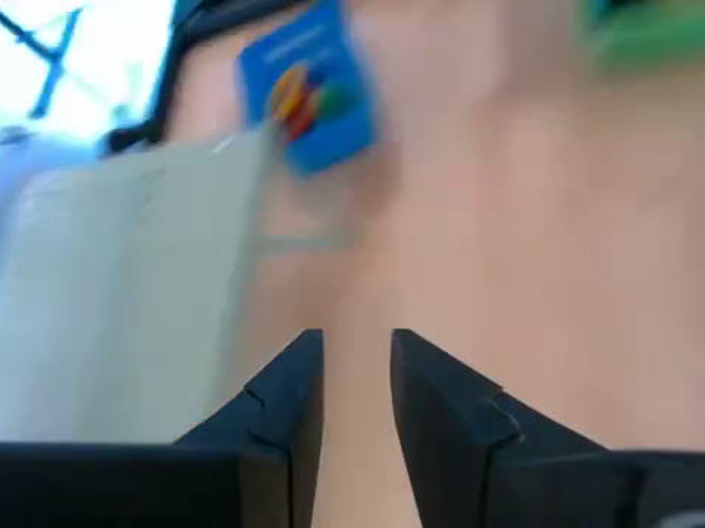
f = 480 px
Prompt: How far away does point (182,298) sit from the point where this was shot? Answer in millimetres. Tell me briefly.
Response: Point (182,298) is at a depth of 258 mm.

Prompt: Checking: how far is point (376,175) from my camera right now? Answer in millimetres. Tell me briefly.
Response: Point (376,175) has a depth from the camera of 429 mm.

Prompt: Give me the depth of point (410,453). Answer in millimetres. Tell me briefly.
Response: The picture puts point (410,453) at a depth of 90 mm.

